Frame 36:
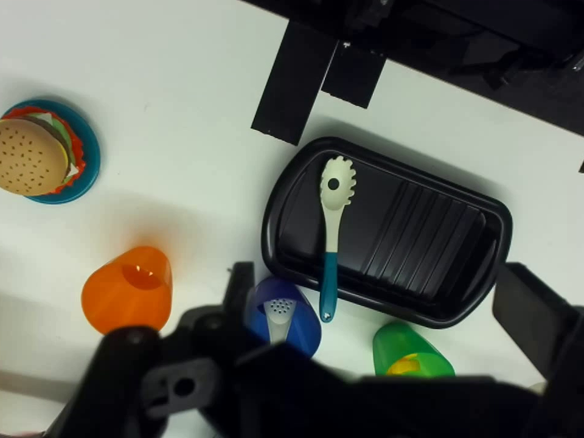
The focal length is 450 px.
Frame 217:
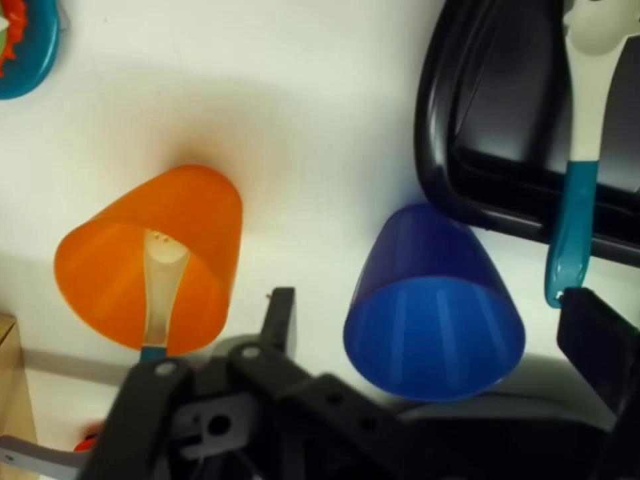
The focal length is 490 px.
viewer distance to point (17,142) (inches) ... 11
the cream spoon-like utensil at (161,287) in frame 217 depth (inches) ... 9
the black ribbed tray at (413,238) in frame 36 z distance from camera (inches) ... 19
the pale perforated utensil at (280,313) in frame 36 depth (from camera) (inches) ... 17
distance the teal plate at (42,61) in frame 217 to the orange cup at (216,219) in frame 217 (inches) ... 4
